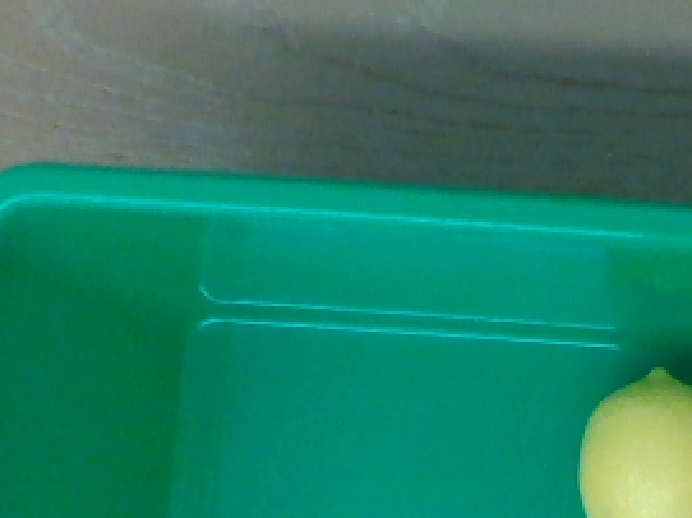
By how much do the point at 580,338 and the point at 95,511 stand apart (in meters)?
0.17

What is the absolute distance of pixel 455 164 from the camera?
556 millimetres

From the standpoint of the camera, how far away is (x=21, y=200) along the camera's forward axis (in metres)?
0.44

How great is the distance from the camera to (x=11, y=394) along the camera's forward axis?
462 millimetres

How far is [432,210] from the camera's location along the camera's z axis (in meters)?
0.42

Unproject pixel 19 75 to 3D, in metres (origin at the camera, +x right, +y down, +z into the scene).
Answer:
(-0.116, -0.066, 0.590)

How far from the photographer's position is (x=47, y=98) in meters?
0.59

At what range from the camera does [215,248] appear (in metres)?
0.48

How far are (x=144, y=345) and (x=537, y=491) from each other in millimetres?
142

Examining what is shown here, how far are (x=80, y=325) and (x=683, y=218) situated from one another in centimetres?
19.3

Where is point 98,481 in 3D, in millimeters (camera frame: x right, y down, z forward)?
(-78, 71, 510)

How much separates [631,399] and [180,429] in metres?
0.16

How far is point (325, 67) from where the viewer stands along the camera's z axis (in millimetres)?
568

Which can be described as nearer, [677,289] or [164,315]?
[677,289]

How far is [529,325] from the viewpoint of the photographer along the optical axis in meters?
0.54

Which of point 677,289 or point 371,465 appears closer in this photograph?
point 677,289

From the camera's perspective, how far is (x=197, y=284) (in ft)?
1.76

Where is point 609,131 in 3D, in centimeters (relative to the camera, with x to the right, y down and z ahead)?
(9.2, -4.5, 54.6)

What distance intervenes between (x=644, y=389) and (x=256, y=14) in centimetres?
19.8

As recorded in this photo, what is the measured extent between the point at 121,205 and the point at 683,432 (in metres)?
0.18
